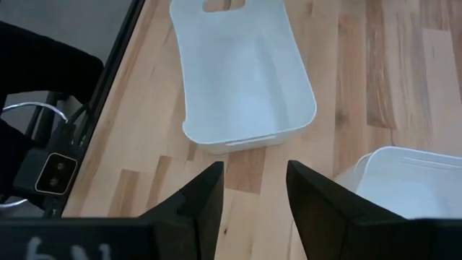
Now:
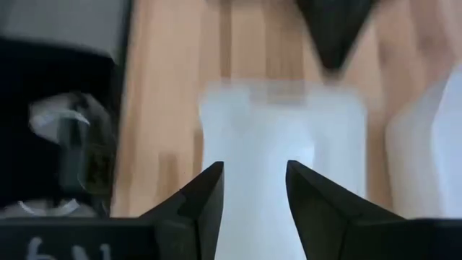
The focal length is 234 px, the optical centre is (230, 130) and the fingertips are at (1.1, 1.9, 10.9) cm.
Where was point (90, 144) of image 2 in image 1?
[56, 148]
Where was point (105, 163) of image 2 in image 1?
[66, 169]
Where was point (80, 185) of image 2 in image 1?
[34, 188]
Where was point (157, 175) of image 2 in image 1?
[116, 191]
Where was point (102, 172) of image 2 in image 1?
[61, 178]
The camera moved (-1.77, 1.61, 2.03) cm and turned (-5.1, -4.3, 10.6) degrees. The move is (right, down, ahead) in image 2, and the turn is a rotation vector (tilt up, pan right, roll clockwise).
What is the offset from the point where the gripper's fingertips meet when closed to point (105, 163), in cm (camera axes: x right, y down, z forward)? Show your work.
Same point in image 1: (66, 169)
Lens distortion: small
Without the rotation = (66, 169) rotated by (5.1, 4.3, -10.6) degrees = (100, 173)
Parallax in y = 173 - 163 = 10 px
Pixels from centre = 173 - 130 = 43 px
Depth = (focal length * move down - pixels from centre * move ahead) / parallax = (234 * 1.61 - 43 * 2.03) / 10 = (376.74 - 87.29) / 10 = 289.45 / 10 = 28.9 cm
Right of the camera: about -15.6 cm
Down from the camera: about 4.1 cm
From the fingertips = (right, down, depth) - fingertips = (-15.6, 4.1, 28.9) - (1.1, 1.9, 10.9) = (-16.7, 2.2, 18.0) cm
If I closed now, would that point be between the fingertips? no
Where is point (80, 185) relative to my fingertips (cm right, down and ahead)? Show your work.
Same point in image 1: (34, 188)
Lens distortion: small
Without the rotation = (34, 188) rotated by (5.1, 4.3, -10.6) degrees = (77, 194)
Parallax in y = 194 - 185 = 9 px, too small to triangulate
Estimated depth: about 25.4 cm
Right of the camera: about -16.5 cm
Down from the camera: about 6.0 cm
From the fingertips = (right, down, depth) - fingertips = (-16.5, 6.0, 25.4) - (1.1, 1.9, 10.9) = (-17.6, 4.1, 14.5) cm
If I closed now, would that point be between the fingertips? no
